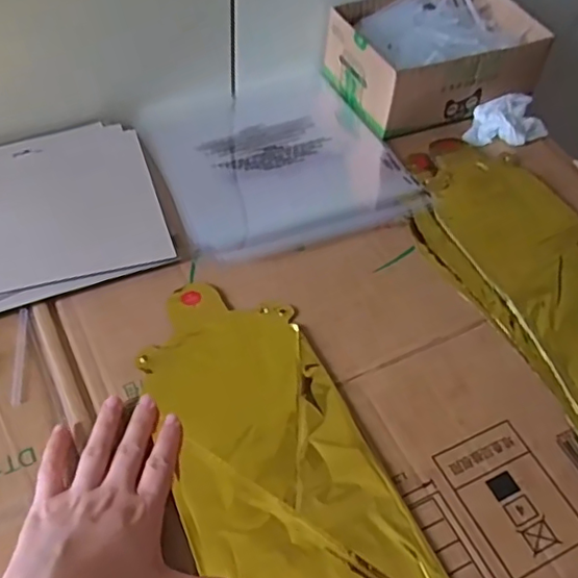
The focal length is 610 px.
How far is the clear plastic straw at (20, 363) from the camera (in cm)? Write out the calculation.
Endpoints: (24, 308), (16, 406)
Actual size ≈ 7.0 cm
Size in the image = √((24 - 16)² + (406 - 308)²) = 98 px
Depth = focal length · actual size / size in the image = 610 · 7.0 / 98 = 43.6 cm
